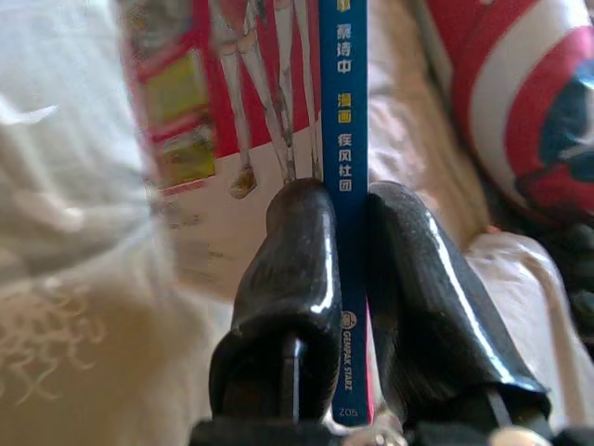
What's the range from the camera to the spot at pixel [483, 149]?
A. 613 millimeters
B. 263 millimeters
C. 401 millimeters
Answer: A
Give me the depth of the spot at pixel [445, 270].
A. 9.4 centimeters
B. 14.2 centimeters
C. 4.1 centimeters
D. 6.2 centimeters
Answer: D
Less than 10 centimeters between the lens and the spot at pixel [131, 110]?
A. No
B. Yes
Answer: A
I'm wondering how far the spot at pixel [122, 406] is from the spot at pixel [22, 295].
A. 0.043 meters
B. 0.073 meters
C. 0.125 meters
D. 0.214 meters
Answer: B
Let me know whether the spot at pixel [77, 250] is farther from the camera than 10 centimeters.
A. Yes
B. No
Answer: A
